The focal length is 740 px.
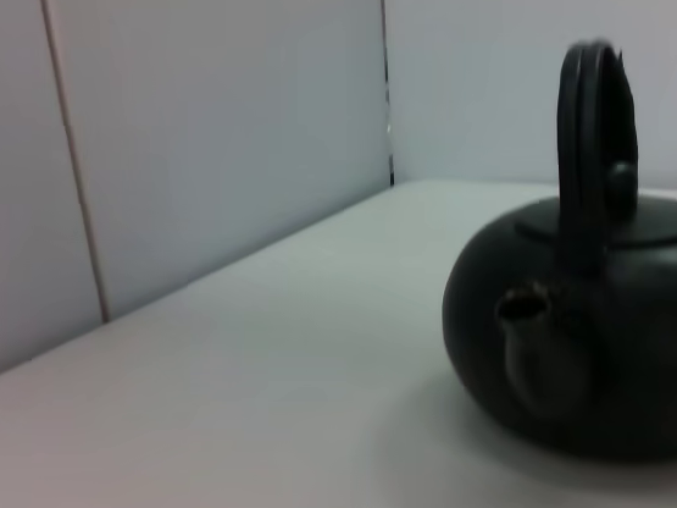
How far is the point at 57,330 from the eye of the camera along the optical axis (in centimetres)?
45.0

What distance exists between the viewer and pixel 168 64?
19.94 inches

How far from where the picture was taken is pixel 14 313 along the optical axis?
424 mm

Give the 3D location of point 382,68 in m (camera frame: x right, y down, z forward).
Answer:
(0.044, -0.186, 0.754)

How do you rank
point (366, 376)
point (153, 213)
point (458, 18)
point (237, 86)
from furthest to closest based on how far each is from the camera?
point (458, 18), point (237, 86), point (153, 213), point (366, 376)

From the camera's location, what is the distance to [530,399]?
0.826 ft

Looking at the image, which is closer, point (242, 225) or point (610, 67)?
point (610, 67)

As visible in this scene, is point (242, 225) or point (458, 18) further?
point (458, 18)

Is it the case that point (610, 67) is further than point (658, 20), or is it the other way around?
point (658, 20)

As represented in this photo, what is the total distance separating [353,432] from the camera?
0.324m

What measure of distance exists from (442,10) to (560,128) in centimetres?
49.7

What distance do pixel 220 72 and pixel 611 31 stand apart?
34.8 centimetres

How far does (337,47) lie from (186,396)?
1.341 feet

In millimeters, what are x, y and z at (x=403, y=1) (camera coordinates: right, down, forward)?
(63, -247, 736)

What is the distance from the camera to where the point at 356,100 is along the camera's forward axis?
716mm

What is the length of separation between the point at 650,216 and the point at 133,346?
291 millimetres

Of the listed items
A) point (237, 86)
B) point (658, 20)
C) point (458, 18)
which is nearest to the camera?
point (237, 86)

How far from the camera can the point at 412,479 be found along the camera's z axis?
289 mm

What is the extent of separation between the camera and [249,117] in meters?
0.581

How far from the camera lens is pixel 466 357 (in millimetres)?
295

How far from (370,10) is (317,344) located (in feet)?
1.382

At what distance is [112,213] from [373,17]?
0.372 meters

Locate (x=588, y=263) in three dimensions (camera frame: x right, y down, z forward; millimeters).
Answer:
(87, 3, 262)
